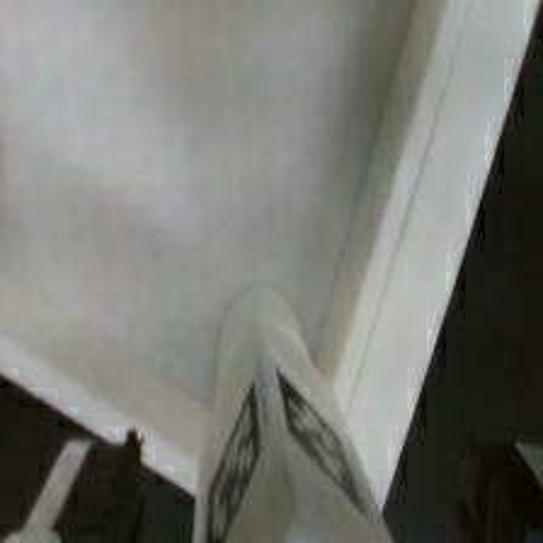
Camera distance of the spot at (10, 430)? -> about 0.146 m
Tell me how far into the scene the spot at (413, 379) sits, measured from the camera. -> about 0.129 m
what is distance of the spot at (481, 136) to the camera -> about 0.120 m
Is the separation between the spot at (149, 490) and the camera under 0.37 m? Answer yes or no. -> yes
